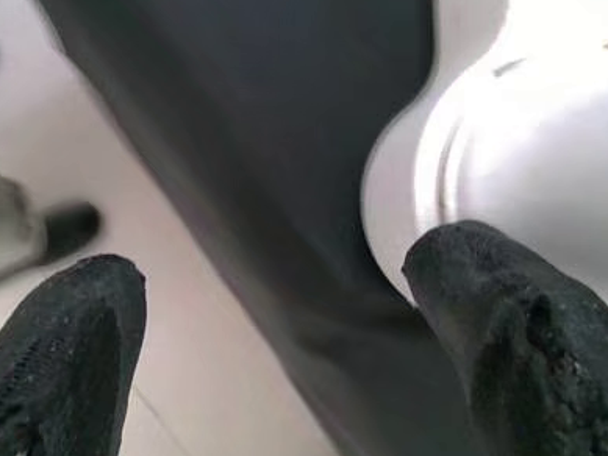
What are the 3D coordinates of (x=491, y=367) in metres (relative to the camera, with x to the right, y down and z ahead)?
(0.022, 0.017, 0.081)

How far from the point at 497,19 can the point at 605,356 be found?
8.8 cm

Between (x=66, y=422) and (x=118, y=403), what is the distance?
0.070 ft

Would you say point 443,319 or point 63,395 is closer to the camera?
point 63,395

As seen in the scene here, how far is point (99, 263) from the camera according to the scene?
0.094 metres

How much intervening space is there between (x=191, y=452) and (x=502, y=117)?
0.789 metres

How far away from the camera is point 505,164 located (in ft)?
0.384

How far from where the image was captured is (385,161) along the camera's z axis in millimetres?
145

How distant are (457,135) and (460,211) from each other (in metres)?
0.015

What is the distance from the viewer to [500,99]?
4.83 inches

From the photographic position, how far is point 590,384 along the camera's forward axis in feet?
0.218

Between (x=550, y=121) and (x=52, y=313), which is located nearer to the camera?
(x=52, y=313)

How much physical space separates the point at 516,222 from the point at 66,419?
0.081 metres

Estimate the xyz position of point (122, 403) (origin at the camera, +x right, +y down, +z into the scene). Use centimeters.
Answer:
(-2.7, 2.6, 9.4)

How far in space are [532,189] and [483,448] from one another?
0.046 meters

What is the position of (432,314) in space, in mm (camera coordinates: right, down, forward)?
(19, 13, 100)

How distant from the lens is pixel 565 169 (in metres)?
0.106

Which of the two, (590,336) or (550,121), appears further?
(550,121)

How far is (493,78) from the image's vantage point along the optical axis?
126 mm

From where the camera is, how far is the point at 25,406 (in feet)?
0.207

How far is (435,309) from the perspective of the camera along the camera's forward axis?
98 millimetres
